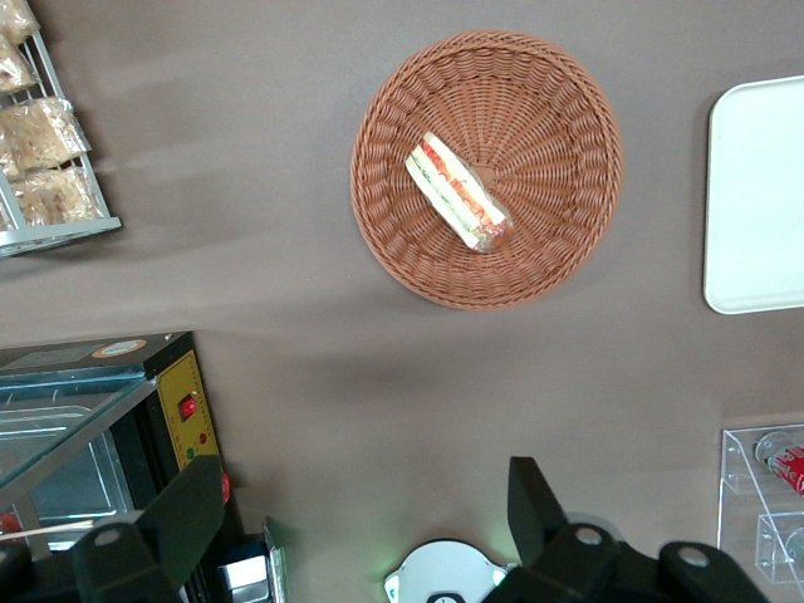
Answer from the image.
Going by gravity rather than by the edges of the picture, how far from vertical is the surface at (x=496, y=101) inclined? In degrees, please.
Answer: 87
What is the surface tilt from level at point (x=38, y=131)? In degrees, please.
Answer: 15
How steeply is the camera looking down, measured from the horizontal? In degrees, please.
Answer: 75
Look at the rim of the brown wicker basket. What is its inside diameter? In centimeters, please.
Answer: 27.4
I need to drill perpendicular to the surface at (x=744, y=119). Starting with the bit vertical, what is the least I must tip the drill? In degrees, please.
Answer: 1
